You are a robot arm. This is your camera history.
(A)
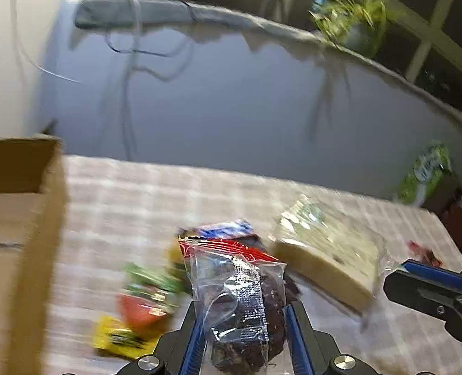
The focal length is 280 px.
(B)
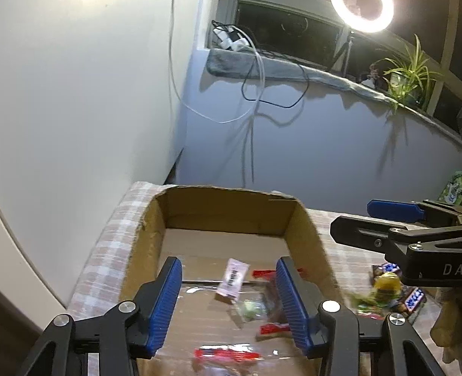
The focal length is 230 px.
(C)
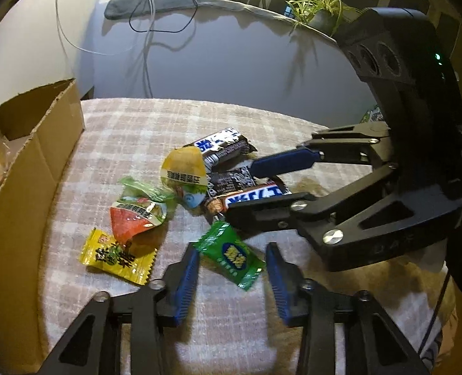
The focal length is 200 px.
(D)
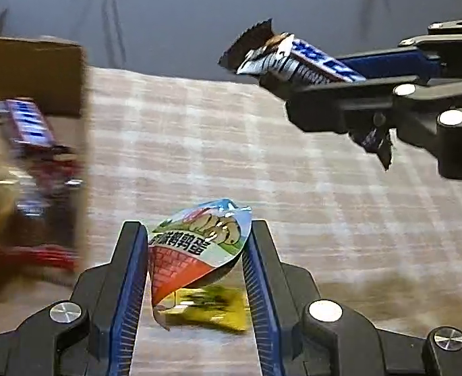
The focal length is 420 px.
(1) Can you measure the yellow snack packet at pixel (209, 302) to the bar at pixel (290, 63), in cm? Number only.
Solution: 13.2
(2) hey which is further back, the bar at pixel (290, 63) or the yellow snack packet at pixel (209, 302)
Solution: yellow snack packet
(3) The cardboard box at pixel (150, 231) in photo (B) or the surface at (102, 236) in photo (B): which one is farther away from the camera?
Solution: surface at (102, 236) in photo (B)
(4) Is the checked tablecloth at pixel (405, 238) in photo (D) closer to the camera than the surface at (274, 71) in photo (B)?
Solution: Yes
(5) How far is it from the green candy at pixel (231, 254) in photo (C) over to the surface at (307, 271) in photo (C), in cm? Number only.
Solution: 6.8
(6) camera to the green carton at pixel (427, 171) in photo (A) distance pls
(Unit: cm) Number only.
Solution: 78.1
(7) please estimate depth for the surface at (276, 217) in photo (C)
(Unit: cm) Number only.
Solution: 9.9
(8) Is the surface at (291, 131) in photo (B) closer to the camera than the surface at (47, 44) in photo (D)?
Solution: No
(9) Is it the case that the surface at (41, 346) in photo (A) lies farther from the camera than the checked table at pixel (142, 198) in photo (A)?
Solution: No
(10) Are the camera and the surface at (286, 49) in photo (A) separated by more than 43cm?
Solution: Yes
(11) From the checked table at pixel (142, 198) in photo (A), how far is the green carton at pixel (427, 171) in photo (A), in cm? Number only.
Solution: 89.3
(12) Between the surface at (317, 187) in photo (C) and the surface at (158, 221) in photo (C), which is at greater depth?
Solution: surface at (317, 187) in photo (C)
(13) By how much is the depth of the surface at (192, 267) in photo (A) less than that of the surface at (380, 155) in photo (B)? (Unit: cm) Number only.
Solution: 58.9
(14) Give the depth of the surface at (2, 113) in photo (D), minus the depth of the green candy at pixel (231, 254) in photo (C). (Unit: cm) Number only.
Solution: 14.0
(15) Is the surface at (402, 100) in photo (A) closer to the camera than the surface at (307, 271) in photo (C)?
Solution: No
